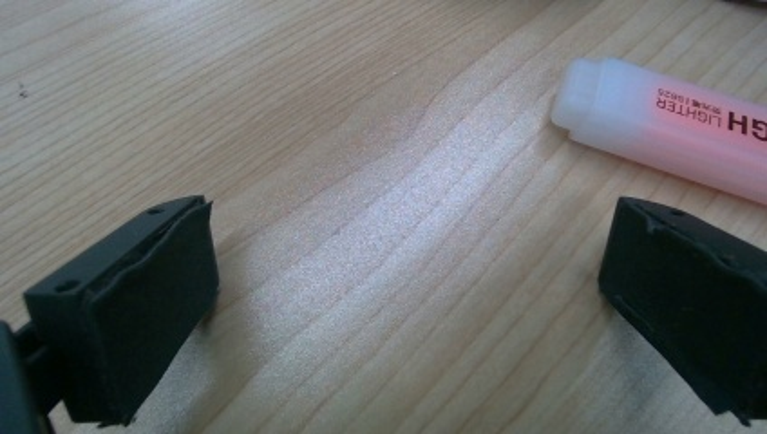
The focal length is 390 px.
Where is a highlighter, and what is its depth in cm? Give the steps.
Location: (675, 125)
Edges: (655, 167), (684, 82)
Size in the image = √((684 - 655)² + (167 - 82)²) = 90 px
Actual size ≈ 2.4 cm
Depth = focal length × actual size / size in the image = 390 × 2.4 / 90 = 10.4 cm
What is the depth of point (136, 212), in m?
0.10
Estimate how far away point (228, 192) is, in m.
0.10
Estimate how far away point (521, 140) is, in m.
0.11
